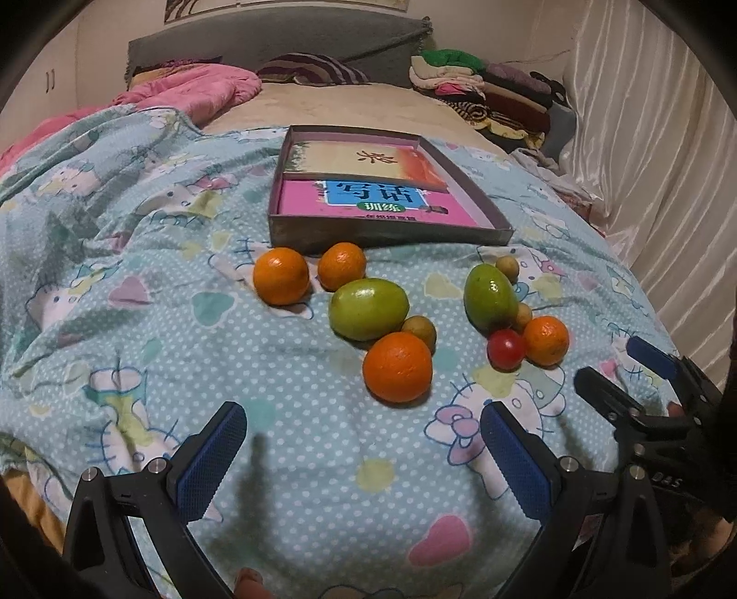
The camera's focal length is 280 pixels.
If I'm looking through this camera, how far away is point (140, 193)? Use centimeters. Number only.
24
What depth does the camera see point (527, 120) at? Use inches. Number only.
48
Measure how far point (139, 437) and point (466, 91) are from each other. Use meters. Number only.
1.85
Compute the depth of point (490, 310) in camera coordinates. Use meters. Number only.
0.19
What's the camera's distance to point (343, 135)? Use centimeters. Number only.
39
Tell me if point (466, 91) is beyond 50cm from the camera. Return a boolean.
True
